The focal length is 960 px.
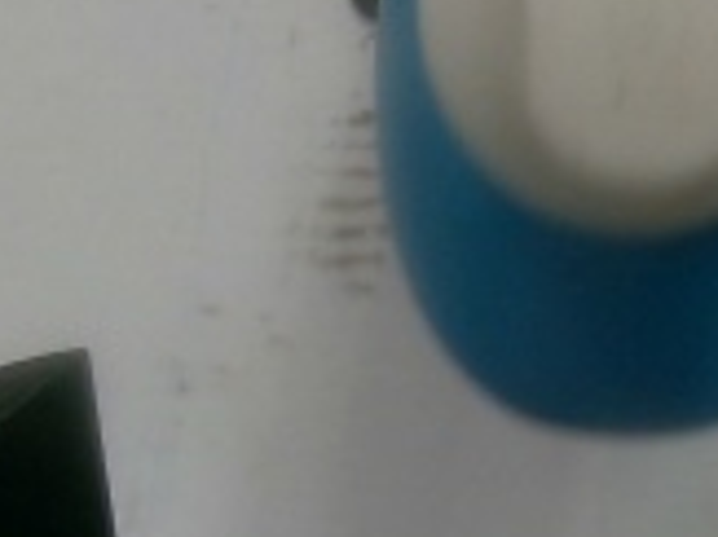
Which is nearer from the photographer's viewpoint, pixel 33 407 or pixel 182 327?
pixel 33 407

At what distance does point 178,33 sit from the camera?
0.412m

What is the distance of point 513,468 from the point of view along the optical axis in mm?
334

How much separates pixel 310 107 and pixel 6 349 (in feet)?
0.517

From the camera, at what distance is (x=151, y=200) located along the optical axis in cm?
39.9

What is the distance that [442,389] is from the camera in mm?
348

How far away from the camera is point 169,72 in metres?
0.409

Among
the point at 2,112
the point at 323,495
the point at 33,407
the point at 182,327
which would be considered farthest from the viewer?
the point at 2,112

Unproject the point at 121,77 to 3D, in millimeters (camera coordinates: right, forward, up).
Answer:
(-97, 415, 78)

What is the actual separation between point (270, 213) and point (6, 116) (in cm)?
12.9

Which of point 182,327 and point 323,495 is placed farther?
point 182,327

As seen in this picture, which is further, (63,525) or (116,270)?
(116,270)

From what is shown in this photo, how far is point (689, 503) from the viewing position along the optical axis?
315 mm

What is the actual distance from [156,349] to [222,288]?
36 millimetres

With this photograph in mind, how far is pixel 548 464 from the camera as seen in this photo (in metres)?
0.331

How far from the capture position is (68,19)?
429 millimetres

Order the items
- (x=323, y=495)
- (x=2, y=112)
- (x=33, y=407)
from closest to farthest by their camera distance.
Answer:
(x=33, y=407) → (x=323, y=495) → (x=2, y=112)

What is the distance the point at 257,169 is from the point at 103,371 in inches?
3.96

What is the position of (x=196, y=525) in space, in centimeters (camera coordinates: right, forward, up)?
(-6.1, 36.2, -9.8)

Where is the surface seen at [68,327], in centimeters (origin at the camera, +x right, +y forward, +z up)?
(-11.5, 39.6, -2.5)

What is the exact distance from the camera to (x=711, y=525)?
0.311 meters

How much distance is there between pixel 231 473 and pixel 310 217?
0.102m

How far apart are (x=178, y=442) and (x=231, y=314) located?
2.09 inches
